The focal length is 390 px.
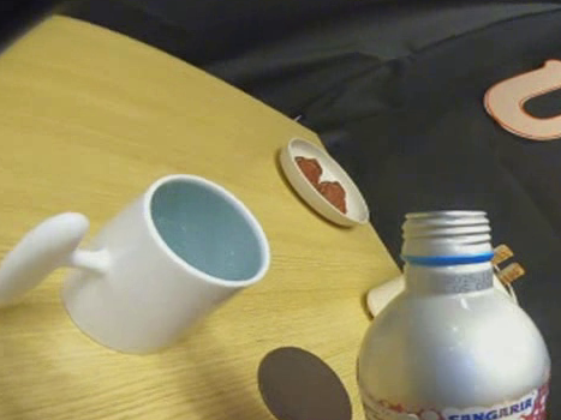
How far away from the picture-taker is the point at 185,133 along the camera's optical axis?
406mm

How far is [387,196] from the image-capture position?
0.84 meters

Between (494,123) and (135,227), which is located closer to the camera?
(135,227)

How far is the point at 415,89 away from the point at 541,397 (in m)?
0.91

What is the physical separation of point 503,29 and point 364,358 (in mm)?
1015

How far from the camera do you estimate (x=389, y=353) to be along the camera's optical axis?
0.10 meters

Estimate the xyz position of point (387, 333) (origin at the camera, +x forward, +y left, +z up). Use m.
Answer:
(0.103, -0.029, -0.040)

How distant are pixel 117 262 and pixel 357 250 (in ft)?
1.50

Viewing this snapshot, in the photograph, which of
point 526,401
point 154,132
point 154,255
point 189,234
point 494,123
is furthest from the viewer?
point 494,123

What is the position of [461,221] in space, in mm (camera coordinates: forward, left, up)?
(100, -50, -3)

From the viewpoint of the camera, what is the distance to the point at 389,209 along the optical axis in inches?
32.77

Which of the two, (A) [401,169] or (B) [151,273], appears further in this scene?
(A) [401,169]

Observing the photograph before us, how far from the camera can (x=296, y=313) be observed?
13.75 inches

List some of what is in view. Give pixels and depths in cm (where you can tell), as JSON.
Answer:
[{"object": "dark brown round coaster", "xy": [304, 391], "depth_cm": 27.3}, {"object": "wooden table", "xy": [64, 124]}, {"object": "silver bottle", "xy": [451, 364], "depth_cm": 8.6}, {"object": "small white dish", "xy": [323, 183], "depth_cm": 59.6}, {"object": "white cup", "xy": [160, 268], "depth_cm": 15.1}]

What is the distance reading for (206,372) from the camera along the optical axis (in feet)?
0.73

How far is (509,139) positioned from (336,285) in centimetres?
53.6

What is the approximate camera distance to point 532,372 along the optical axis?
0.270 ft

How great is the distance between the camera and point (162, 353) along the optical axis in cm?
21.0
